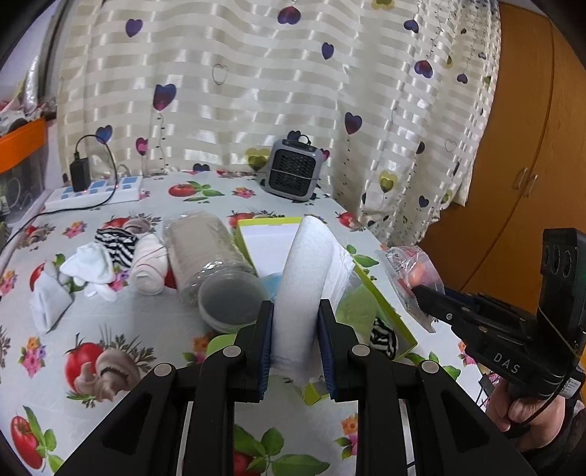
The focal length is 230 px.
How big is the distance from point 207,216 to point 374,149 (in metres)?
0.49

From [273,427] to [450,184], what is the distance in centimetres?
99.2

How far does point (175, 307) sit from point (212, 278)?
0.253ft

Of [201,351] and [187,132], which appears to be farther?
[187,132]

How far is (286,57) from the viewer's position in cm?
44.3

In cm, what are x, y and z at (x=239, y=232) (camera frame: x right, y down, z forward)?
(-8.3, -0.9, 34.7)

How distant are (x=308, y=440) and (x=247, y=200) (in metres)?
0.45

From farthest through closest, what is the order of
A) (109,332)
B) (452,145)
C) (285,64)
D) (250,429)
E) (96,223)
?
(452,145) > (285,64) > (96,223) > (109,332) > (250,429)

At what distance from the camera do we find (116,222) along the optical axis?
0.32m

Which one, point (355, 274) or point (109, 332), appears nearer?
point (109, 332)

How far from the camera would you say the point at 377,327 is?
0.25m

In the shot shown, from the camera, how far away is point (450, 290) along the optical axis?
0.16m

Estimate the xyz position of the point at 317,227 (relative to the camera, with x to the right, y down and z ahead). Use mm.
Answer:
(15, -6, 141)

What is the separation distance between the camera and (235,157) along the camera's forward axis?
1.895ft

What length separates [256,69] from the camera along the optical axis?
0.45 meters

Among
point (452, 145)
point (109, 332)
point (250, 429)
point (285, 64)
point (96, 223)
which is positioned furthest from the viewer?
point (452, 145)

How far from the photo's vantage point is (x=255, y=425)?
6.13 inches

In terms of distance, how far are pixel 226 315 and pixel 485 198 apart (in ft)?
3.37

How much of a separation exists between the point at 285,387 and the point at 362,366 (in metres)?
0.17

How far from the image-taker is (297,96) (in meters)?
0.52

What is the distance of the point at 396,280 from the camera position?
0.547 ft

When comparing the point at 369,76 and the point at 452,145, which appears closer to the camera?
the point at 369,76

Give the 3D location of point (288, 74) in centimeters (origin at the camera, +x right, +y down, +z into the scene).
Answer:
(-1.2, -41.3, 47.3)
